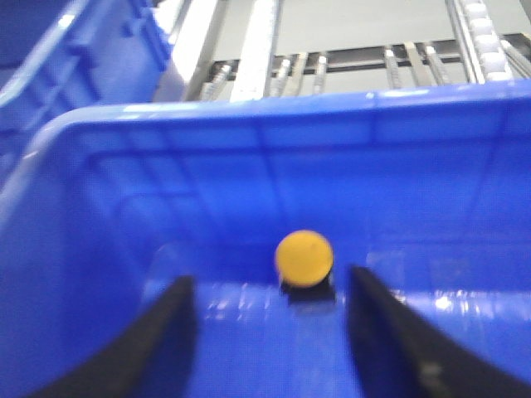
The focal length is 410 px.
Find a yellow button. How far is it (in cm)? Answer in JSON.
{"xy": [303, 256], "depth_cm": 26.2}
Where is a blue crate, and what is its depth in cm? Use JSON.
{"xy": [128, 198], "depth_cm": 31.7}
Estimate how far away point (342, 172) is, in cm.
26.7
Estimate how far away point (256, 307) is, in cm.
32.5
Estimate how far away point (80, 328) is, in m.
0.277
